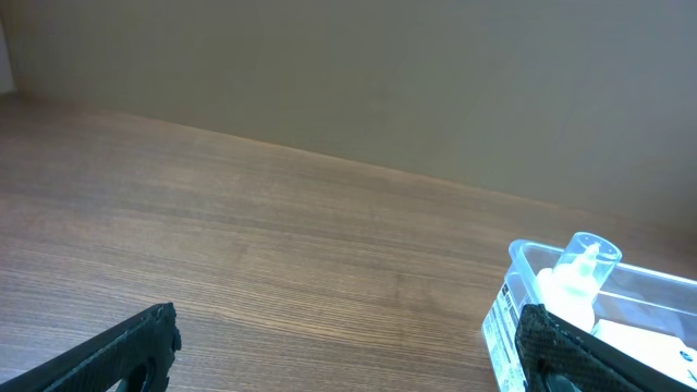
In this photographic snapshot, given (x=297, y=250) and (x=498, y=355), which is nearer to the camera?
(x=498, y=355)

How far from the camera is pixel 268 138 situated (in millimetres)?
617

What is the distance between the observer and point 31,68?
1.854 feet

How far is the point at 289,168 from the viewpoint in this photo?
0.552 metres

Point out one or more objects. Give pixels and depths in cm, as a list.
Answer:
- plain wall (436, 76): 55.4 cm
- container (525, 265): 27.8 cm

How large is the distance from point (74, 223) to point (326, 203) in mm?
280

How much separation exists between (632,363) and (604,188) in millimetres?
717

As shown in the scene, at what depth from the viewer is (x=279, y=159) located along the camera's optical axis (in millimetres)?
571

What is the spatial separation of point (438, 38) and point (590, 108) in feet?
0.911

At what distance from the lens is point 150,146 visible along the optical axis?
0.519 meters

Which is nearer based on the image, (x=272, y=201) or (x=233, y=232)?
(x=233, y=232)

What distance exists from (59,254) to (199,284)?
0.127 metres

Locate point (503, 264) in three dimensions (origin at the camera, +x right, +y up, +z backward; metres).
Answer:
(0.198, -0.086, -0.452)

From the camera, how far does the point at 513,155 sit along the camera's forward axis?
616 mm

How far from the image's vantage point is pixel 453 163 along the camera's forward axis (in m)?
0.629

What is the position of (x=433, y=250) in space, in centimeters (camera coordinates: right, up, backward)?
(10.6, -6.8, -44.5)

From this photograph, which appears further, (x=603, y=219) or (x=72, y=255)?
(x=603, y=219)

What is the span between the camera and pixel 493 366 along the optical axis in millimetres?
302
